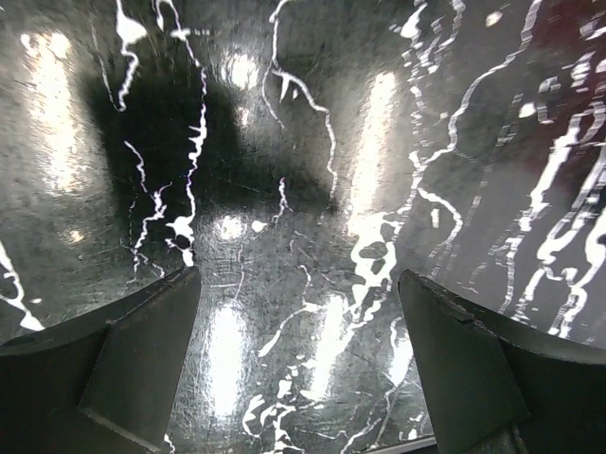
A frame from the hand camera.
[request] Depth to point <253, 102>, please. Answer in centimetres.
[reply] 13.3 centimetres
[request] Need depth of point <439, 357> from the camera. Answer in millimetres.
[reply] 108 millimetres
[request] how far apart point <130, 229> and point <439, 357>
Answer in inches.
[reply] 4.7 inches
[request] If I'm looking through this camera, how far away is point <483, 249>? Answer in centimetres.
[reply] 21.0 centimetres
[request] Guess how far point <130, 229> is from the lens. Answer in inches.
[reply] 5.6 inches
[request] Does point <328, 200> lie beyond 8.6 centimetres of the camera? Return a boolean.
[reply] True
